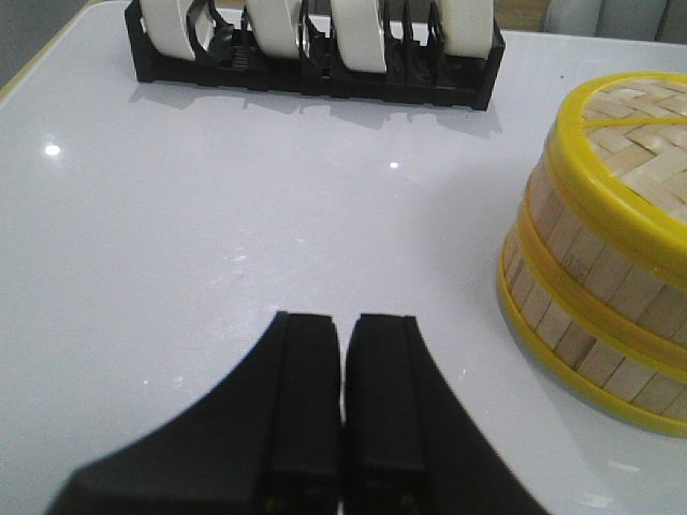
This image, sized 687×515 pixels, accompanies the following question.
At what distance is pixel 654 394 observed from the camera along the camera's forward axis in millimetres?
320

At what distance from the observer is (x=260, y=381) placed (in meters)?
0.087

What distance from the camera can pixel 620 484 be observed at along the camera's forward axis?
31.4 centimetres

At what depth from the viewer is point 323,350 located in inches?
3.98

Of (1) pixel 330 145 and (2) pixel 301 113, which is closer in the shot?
(1) pixel 330 145

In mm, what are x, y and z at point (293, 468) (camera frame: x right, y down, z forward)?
(-7, 32, 72)

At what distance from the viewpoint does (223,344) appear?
361 mm

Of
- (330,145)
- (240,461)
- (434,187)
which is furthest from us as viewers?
(330,145)

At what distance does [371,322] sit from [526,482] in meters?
0.256

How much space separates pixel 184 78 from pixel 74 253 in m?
0.267

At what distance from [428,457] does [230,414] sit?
2.9cm

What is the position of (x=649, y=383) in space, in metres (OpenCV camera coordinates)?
(0.182, 0.090, 0.317)

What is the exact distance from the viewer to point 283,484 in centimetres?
7.3

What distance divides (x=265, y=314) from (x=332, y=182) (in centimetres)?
16.2

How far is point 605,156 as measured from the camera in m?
0.307

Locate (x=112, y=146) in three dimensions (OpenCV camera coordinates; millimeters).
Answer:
(-224, -84, 510)

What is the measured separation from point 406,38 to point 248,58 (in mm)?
204

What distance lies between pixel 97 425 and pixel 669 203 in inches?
13.57

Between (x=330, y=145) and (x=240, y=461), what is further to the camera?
(x=330, y=145)

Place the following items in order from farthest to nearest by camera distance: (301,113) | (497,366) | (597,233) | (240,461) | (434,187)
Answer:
(301,113), (434,187), (497,366), (597,233), (240,461)

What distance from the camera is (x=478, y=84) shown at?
1.945ft

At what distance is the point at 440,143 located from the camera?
0.556 meters
